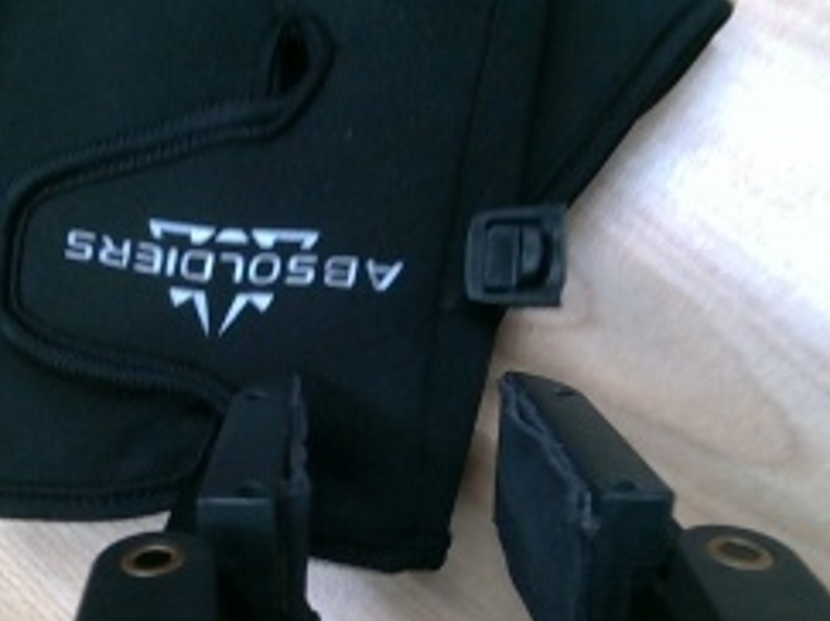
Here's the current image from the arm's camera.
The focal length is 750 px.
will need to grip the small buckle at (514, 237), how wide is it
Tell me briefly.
Somewhere near 13 millimetres.
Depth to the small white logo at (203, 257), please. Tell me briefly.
I'd say 107 millimetres.
